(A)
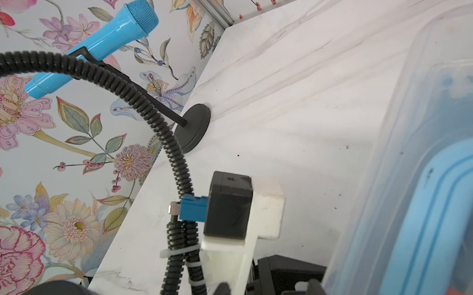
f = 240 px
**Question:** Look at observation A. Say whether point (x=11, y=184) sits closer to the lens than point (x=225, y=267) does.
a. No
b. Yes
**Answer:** a

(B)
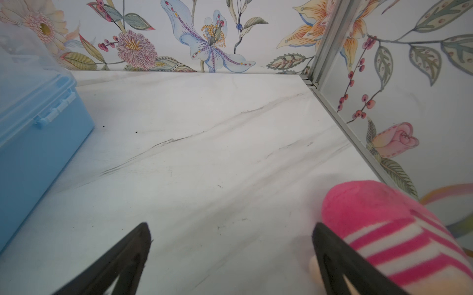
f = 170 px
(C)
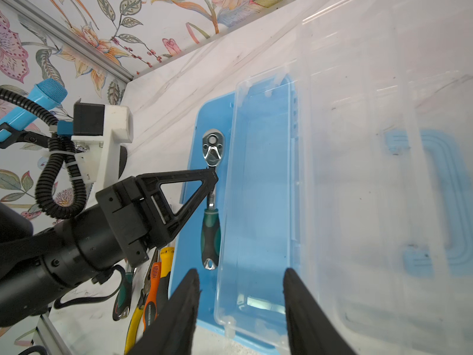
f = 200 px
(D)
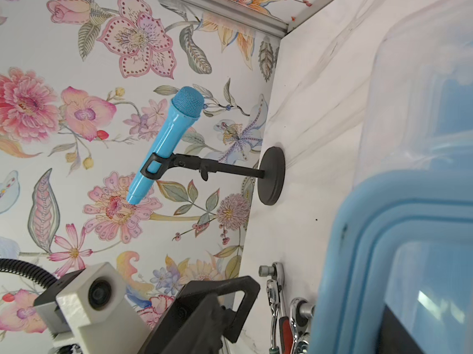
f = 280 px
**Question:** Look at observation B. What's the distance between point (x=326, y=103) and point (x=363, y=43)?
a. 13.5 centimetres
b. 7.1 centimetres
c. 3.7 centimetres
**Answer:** a

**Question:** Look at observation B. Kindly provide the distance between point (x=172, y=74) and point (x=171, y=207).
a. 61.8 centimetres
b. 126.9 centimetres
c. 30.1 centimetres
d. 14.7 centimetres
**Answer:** c

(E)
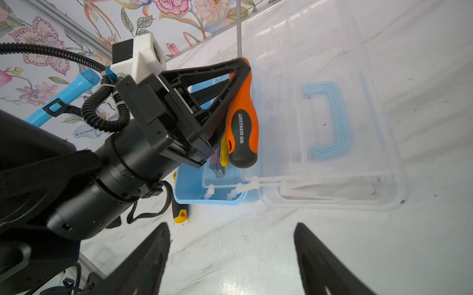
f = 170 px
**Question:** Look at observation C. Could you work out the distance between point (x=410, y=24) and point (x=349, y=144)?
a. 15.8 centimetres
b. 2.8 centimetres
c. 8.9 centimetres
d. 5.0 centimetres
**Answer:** a

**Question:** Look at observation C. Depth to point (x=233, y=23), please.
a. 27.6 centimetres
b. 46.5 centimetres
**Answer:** b

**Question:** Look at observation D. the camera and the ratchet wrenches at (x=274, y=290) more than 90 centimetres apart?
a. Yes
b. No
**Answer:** b

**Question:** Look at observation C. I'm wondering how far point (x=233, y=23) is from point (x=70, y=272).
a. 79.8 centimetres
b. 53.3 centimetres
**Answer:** b

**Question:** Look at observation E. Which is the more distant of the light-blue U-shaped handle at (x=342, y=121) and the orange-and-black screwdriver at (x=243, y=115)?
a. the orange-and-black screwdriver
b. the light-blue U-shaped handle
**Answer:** b

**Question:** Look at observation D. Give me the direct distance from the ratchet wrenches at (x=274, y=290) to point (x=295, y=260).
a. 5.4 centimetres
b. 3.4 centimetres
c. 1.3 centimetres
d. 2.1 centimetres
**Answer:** a

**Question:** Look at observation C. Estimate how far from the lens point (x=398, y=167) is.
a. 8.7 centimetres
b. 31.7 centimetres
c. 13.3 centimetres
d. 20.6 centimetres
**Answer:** d

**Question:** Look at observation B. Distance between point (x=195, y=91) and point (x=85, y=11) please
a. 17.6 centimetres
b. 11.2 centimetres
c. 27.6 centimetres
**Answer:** c

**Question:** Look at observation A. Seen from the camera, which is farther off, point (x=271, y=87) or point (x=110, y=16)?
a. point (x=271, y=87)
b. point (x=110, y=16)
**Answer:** b

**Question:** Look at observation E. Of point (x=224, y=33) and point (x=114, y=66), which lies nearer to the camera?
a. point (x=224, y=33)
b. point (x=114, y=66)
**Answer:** b

